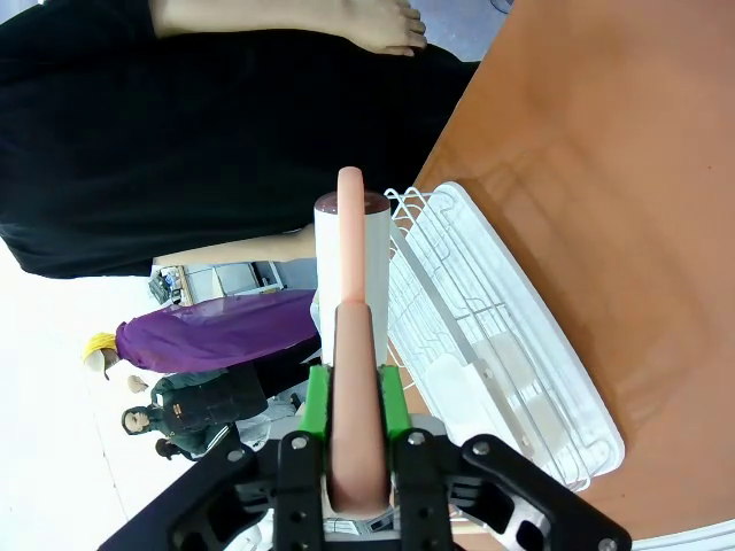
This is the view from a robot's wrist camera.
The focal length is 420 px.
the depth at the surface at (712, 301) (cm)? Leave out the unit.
28.2
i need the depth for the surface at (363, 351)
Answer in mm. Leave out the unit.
148
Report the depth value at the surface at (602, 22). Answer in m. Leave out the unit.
0.295
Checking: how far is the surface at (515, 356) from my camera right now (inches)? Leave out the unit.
16.2
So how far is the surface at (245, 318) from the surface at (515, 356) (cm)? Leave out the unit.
194.2
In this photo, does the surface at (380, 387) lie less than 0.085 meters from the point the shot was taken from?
nope
